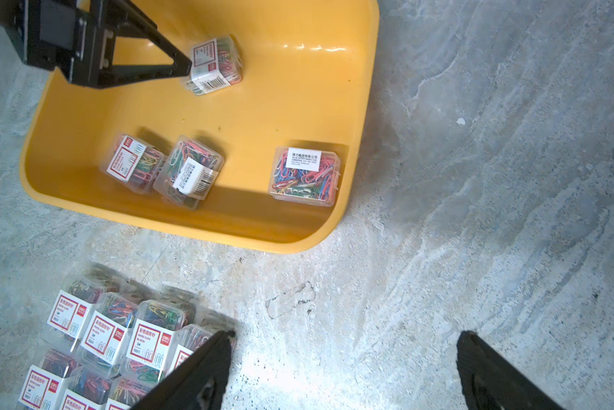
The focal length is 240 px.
**Question:** Is the separation between the yellow tray at 307,43 and the tool tip below 10 cm?
[a] No [b] Yes
**Answer:** [a] No

